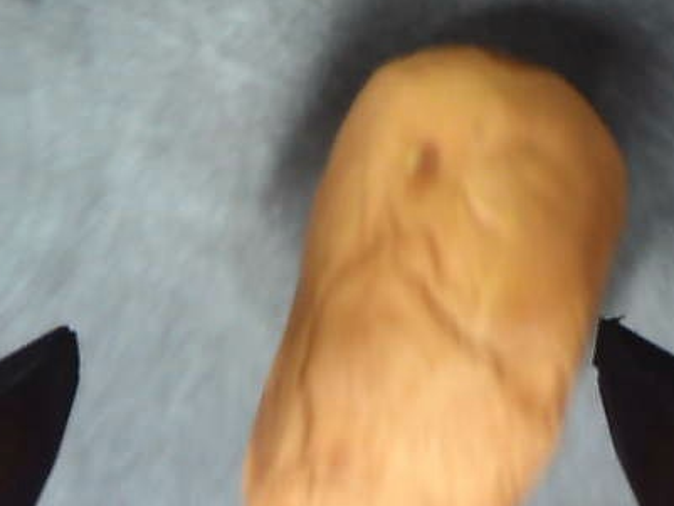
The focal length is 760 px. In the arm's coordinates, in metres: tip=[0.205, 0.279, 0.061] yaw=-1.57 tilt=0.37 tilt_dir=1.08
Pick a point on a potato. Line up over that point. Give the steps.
Potato: at (449, 305)
Where the gripper would land: (342, 349)
Offset right in the picture ≈ 0.018 m
Offset up in the picture ≈ 0.014 m
Picture right, in the arm's axes = (cos(yaw), sin(yaw)) = (cos(-1.57), sin(-1.57)) = (0.001, -1.000)
Picture up, in the arm's axes = (-sin(yaw), cos(yaw)) = (1.000, 0.001)
Move = offset right × picture right + offset up × picture up = 0.018 × (0.001, -1.000) + 0.014 × (1.000, 0.001) = (0.014, -0.018) m
Goal = tip + move = (0.205, 0.279) + (0.014, -0.018) = (0.219, 0.261) m
Length of the move = √(0.014² + (-0.018)²) = 0.023 m
Lined up already (within 0.02 m)? 0.023 ≥ 0.02, so no
